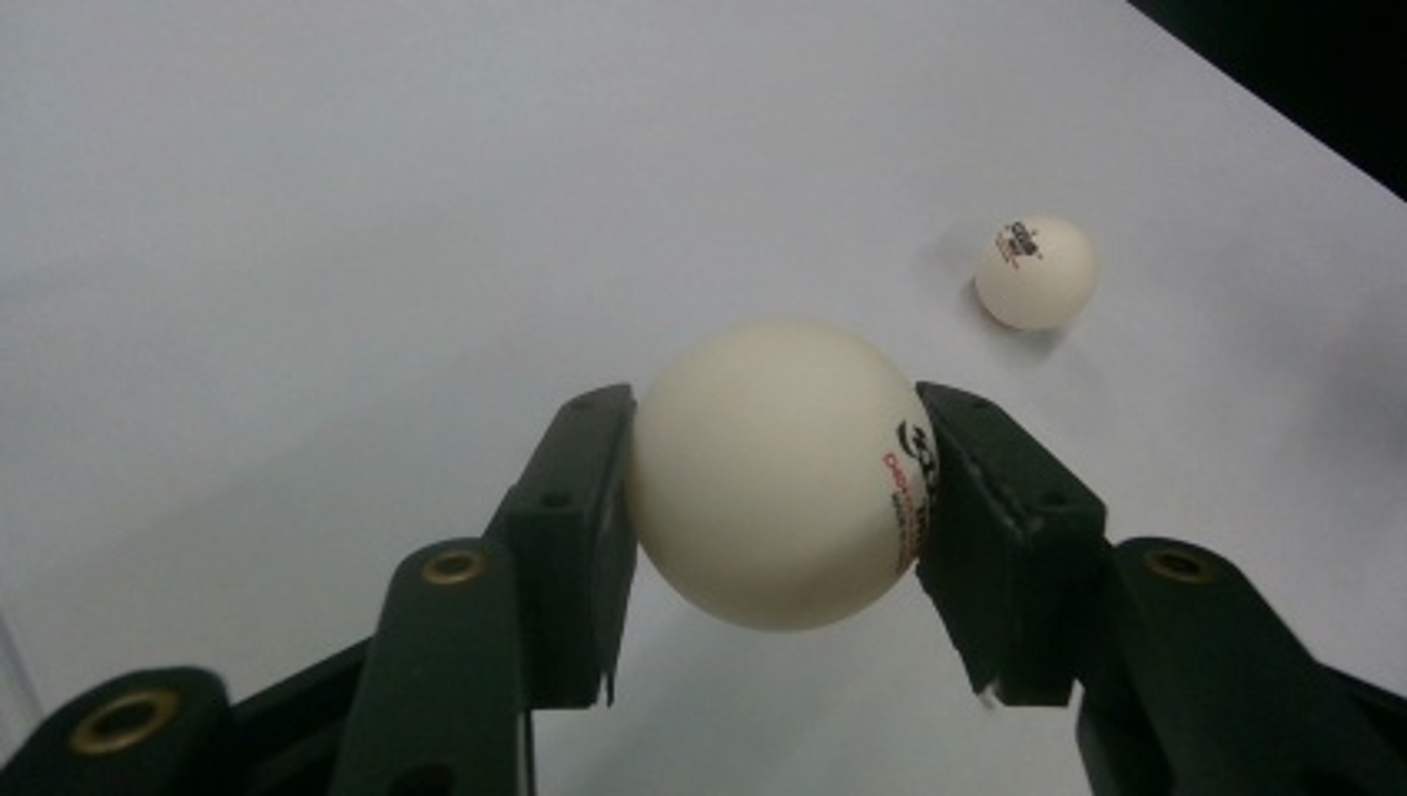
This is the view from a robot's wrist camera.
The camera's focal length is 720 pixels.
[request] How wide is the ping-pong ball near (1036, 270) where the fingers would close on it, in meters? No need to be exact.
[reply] about 0.04 m
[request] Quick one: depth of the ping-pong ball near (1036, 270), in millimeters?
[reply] about 238 mm
